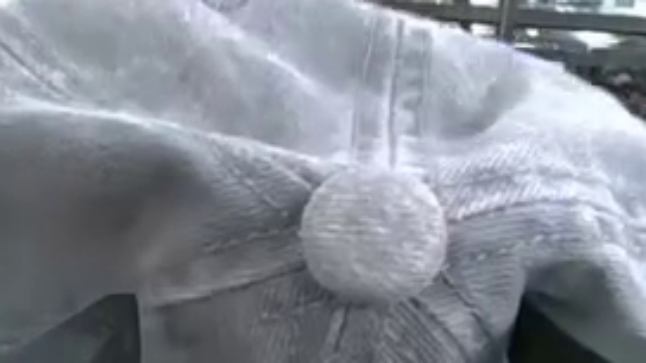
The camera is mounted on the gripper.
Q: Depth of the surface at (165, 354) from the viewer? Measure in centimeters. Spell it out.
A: eleven centimetres
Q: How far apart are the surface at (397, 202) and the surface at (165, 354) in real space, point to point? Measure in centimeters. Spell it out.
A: four centimetres
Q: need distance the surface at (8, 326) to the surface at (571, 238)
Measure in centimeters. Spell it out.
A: eight centimetres
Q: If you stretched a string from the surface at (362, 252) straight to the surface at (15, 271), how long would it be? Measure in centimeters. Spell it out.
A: five centimetres
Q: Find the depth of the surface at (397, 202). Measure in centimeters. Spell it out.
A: ten centimetres
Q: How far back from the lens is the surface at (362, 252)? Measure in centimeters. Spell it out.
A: ten centimetres
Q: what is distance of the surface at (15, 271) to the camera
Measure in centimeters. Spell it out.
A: eleven centimetres
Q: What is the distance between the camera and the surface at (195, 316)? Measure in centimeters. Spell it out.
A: ten centimetres
